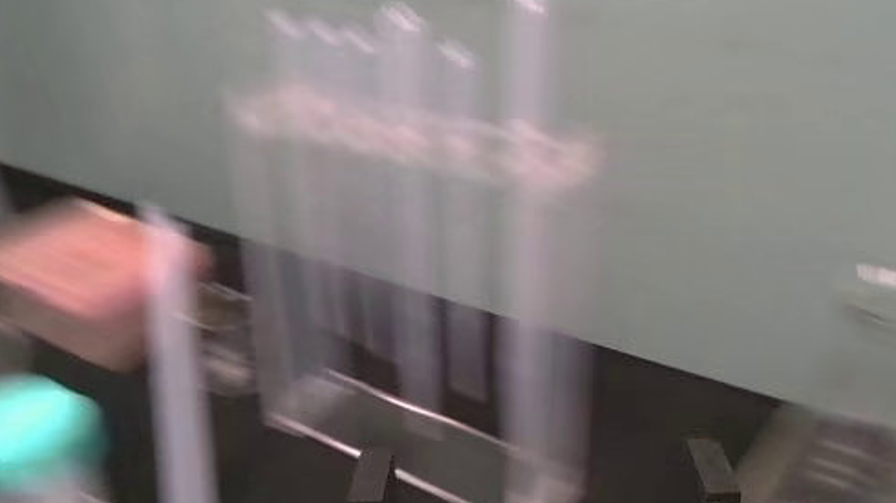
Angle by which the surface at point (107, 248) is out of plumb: 89°
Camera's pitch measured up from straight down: 61°
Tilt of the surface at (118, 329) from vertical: 3°
